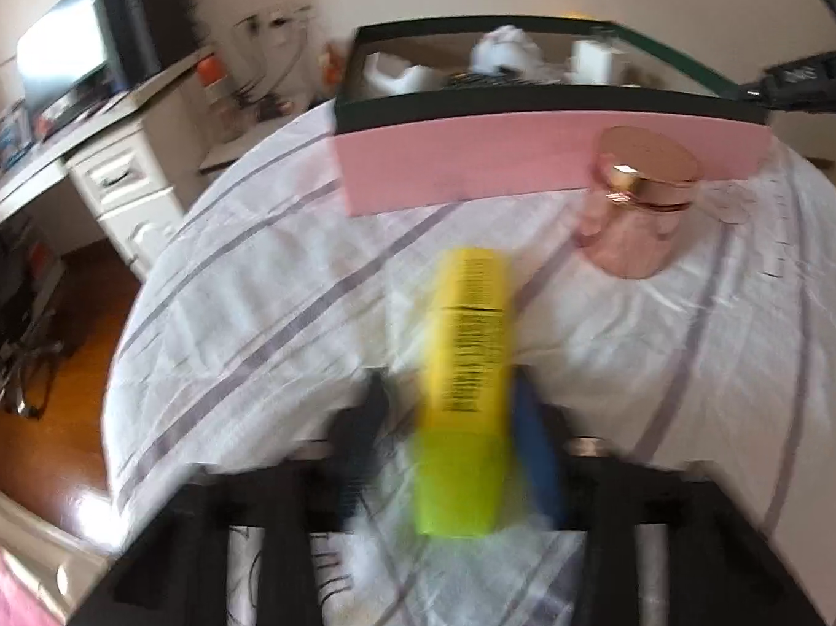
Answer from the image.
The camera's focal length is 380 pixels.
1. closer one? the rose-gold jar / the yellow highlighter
the yellow highlighter
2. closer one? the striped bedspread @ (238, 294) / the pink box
the striped bedspread
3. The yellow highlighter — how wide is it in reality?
1.0 inches
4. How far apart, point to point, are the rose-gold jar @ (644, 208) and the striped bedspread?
6.6 inches
